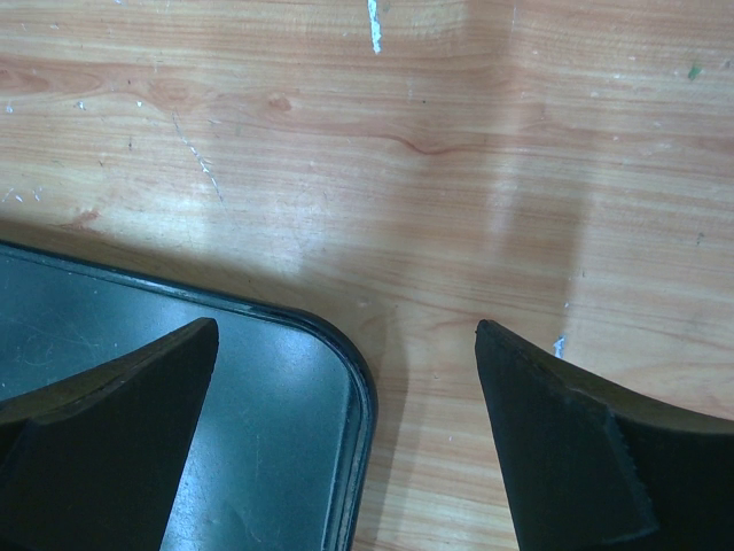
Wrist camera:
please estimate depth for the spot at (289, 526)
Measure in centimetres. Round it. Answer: 21
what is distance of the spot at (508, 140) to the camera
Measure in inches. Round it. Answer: 6
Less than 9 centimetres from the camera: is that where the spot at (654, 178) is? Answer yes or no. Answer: No
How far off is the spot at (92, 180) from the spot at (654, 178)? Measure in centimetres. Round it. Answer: 23
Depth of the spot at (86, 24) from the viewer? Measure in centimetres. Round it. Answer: 18
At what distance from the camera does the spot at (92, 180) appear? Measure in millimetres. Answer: 200
